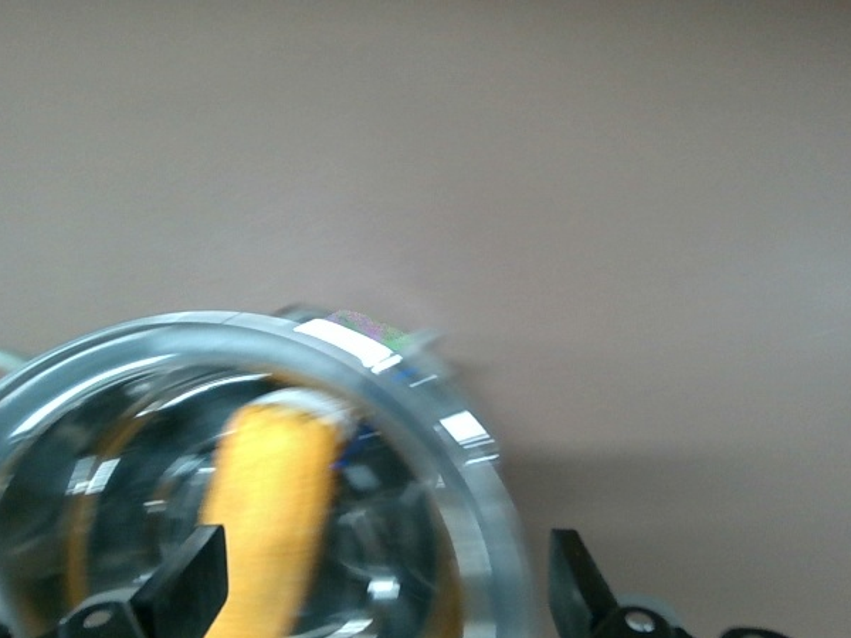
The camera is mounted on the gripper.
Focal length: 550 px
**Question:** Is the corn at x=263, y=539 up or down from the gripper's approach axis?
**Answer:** down

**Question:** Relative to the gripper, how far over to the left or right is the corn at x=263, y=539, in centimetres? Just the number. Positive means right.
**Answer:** -6.4

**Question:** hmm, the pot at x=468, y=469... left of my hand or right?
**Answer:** right

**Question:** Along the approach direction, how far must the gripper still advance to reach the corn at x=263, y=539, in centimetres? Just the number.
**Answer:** 8.1

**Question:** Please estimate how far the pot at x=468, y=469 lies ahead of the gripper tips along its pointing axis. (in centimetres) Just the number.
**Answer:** 3.5

